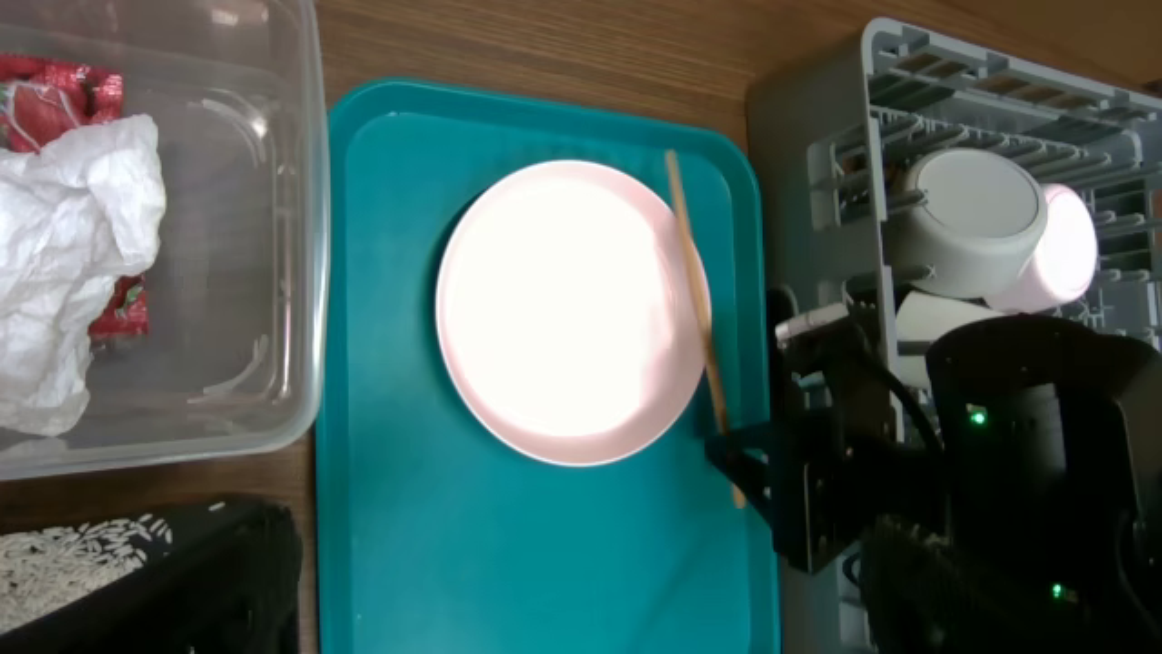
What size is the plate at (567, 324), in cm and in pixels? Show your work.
Actual size ~ 18.4 cm
Edge pixels: (533, 166), (595, 464)
Size in pixels = sqrt((595 - 533)**2 + (464 - 166)**2) = 304 px
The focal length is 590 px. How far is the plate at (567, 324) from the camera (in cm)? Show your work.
Distance = focal length * actual size / size in pixels = 590 * 18.4 / 304 = 35.7 cm
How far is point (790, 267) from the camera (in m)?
0.431
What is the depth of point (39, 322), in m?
0.211
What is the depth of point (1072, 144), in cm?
60.8
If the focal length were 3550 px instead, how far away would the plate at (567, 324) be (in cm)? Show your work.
Distance = focal length * actual size / size in pixels = 3550 * 18.4 / 304 = 214.9 cm
